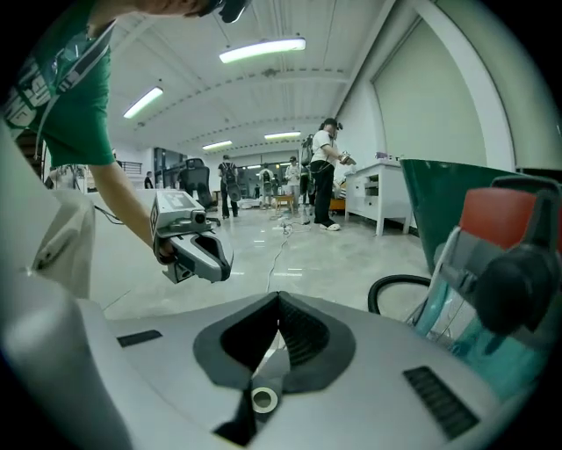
In this photo, of pixel [163, 249] and pixel [282, 163], the one closer to the camera is pixel [163, 249].
From the viewpoint of this photo, pixel [373, 286] is 48.6 cm away.
In camera coordinates, pixel [337, 247] has a depth of 104.2 cm.
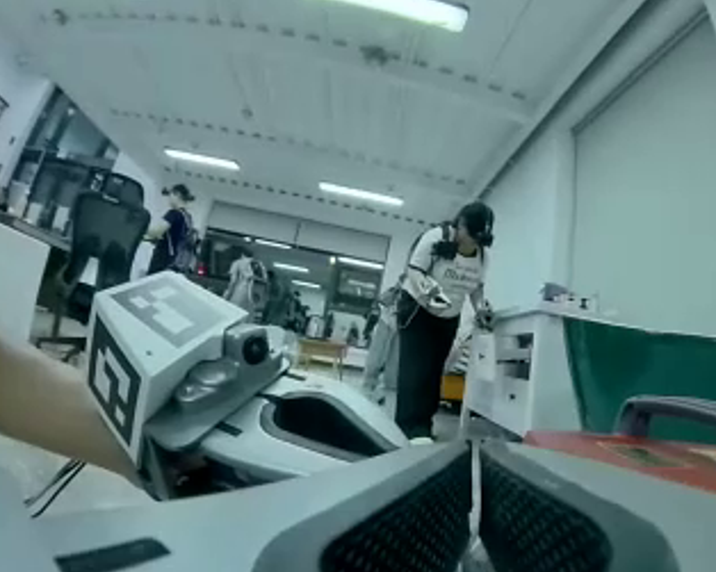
In this photo, of pixel [685, 78] and pixel [616, 117], the one closer to the camera is pixel [685, 78].
From the viewpoint of this photo, pixel [306, 290] is 541.2 cm away.
In camera coordinates, pixel [600, 64] has a depth of 181.2 cm.
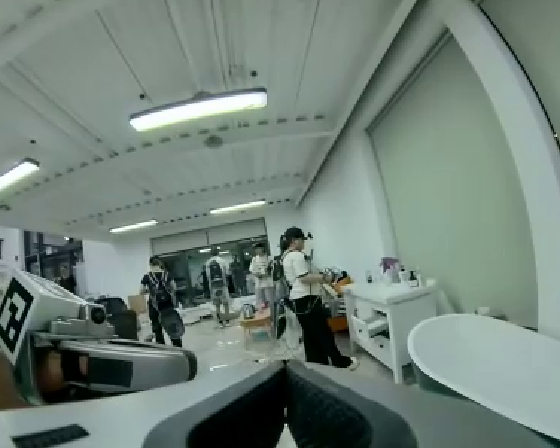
In this photo, of pixel [124, 240] and pixel [328, 128], the one closer to the camera is pixel [328, 128].
From the viewpoint of this photo, pixel [435, 274] is 175.1 cm away.
In camera coordinates, pixel [340, 176] has a depth of 327.8 cm.
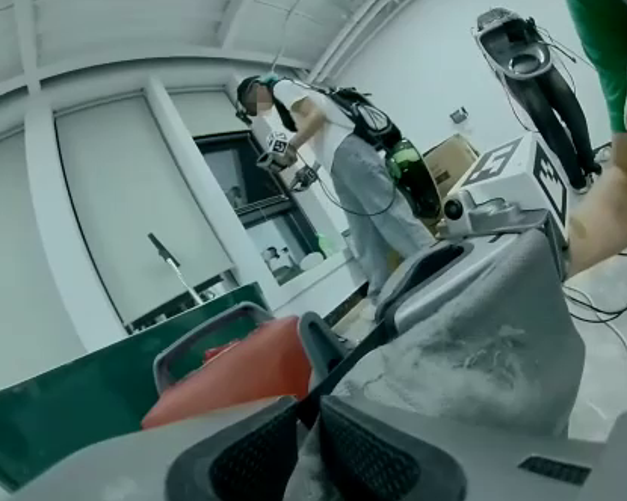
In this photo, of pixel [219, 261] and pixel [284, 210], the one closer to the camera is pixel [219, 261].
From the viewpoint of this photo, pixel [363, 273] is 192.4 cm away.
In camera coordinates, pixel [262, 319] has a depth of 24.0 cm.
